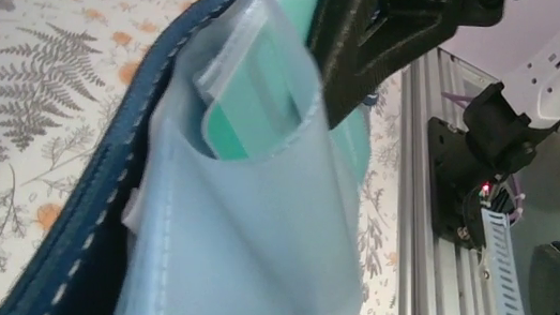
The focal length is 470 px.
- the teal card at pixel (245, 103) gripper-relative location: 2 cm to the left / 4 cm up / 0 cm back
